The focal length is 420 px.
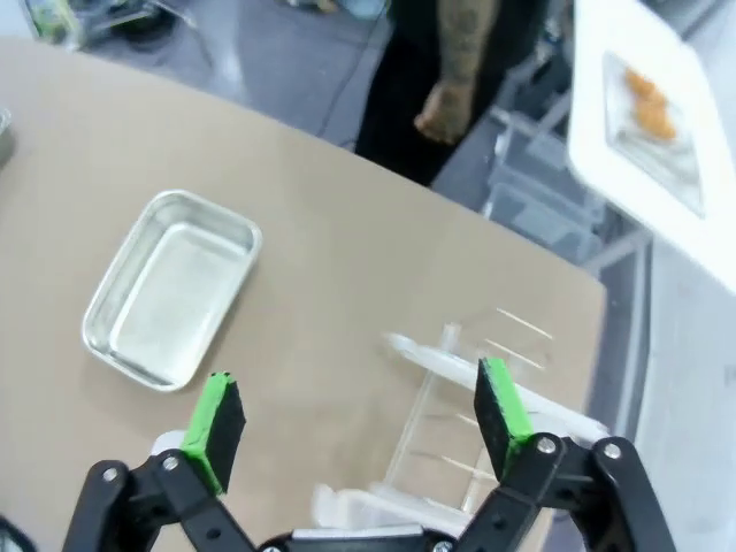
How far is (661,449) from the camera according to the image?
118.4 centimetres

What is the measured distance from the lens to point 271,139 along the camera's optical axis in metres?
0.514

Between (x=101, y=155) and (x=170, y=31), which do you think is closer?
(x=101, y=155)

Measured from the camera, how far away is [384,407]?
426 millimetres

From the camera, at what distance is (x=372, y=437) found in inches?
16.20

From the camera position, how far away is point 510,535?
0.068 m

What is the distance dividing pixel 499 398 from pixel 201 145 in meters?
0.501

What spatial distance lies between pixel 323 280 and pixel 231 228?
11.9cm

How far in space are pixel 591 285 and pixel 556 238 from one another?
47.65 inches

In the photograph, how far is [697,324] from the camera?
4.161ft

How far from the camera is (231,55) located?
1.672 meters

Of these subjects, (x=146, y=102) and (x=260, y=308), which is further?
(x=146, y=102)

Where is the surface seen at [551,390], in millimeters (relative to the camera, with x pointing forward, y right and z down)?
(478, 223, 135)

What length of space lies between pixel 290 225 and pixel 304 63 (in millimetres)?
1602

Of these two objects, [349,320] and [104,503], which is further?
[349,320]

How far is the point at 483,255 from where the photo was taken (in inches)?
20.76

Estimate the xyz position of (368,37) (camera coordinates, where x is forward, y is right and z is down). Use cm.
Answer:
(194.0, -1.8, -128.1)
